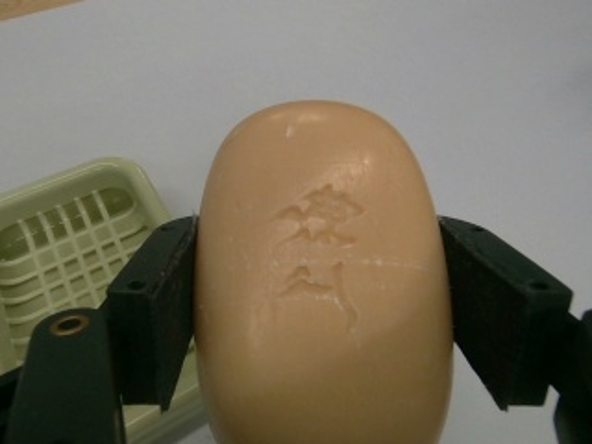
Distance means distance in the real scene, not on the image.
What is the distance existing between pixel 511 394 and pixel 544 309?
0.055 ft

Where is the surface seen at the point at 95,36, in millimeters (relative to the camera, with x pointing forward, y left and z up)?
(290, 150, 139)

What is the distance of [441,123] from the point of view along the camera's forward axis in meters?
0.27

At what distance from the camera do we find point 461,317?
0.284ft

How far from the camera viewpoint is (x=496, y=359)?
75mm

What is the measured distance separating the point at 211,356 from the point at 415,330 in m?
0.04

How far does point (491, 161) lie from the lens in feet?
0.84

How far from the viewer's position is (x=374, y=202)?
0.08m

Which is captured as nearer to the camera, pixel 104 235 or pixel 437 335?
pixel 437 335

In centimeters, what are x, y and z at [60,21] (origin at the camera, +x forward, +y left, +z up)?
(29.6, 18.1, 15.4)

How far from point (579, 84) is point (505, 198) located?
0.14 meters

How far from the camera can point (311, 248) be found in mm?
77

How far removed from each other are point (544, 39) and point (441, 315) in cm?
34.9

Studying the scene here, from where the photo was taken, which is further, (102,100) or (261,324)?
(102,100)

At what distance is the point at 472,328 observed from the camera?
8.3cm

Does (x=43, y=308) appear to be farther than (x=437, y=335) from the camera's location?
Yes

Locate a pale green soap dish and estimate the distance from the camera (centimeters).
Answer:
[58,241], 18.2 centimeters

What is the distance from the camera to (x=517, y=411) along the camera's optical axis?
177 mm
